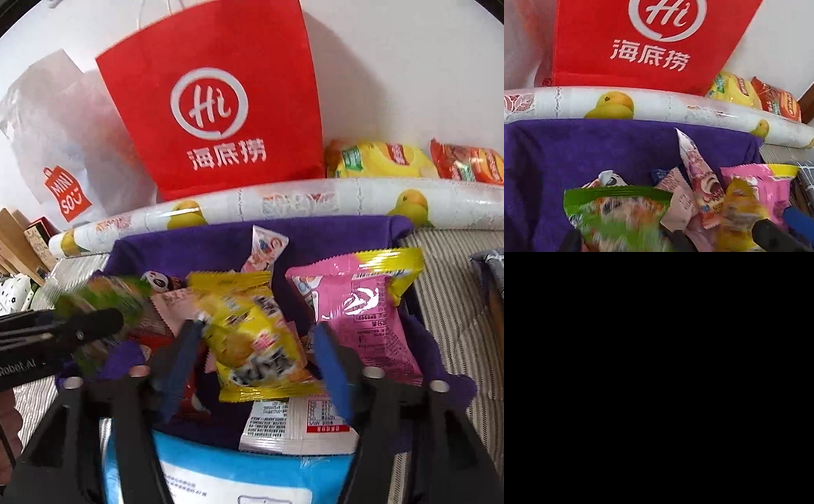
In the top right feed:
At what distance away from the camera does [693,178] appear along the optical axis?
0.703 ft

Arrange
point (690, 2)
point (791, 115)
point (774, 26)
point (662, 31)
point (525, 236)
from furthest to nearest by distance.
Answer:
point (791, 115) > point (774, 26) > point (662, 31) > point (690, 2) > point (525, 236)

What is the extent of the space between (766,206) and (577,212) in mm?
193

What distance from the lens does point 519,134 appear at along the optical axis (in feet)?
0.575

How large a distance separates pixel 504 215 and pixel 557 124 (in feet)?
0.351

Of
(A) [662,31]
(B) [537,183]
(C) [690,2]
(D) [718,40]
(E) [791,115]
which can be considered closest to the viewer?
(B) [537,183]

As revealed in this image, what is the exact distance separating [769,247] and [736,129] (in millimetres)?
211

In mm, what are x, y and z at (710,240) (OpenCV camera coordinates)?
(51, 102, 176)

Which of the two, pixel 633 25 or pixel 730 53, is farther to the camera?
pixel 730 53

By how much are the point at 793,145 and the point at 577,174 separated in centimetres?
44.4

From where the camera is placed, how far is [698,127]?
277mm

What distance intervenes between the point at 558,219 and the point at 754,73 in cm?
49.9

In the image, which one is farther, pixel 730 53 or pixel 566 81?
pixel 730 53

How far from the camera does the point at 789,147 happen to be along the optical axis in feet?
1.386

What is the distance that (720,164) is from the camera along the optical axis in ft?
0.933

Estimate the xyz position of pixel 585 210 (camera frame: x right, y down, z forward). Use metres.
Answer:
(-0.042, 0.048, 0.112)

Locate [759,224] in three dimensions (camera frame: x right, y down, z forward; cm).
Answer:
(7.5, 6.4, 13.1)

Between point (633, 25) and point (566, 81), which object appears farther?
point (566, 81)

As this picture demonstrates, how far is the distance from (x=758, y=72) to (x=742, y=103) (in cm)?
15.7

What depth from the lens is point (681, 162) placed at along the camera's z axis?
26.2 centimetres

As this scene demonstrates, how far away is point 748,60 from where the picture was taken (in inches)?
17.48

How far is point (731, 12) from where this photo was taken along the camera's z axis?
0.227 meters

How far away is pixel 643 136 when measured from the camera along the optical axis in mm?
246
